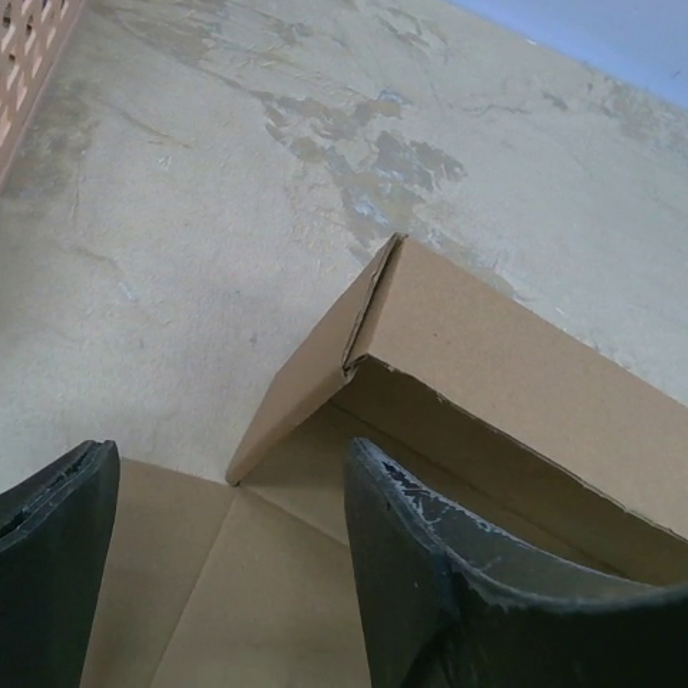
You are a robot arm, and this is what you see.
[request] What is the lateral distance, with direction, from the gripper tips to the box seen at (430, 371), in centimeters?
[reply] 4.8 cm right
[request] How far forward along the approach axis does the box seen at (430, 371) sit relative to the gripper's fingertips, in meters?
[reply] 0.014 m
